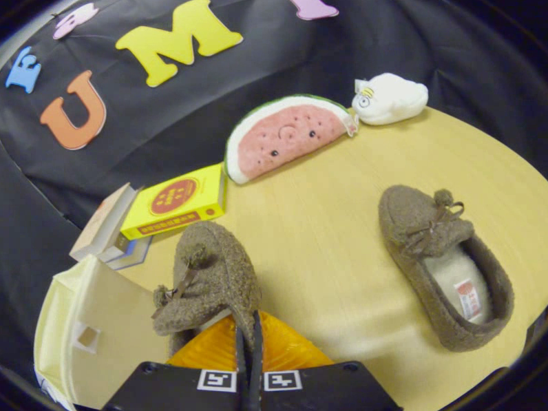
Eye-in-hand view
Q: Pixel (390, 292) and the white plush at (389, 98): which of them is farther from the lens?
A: white plush at (389, 98)
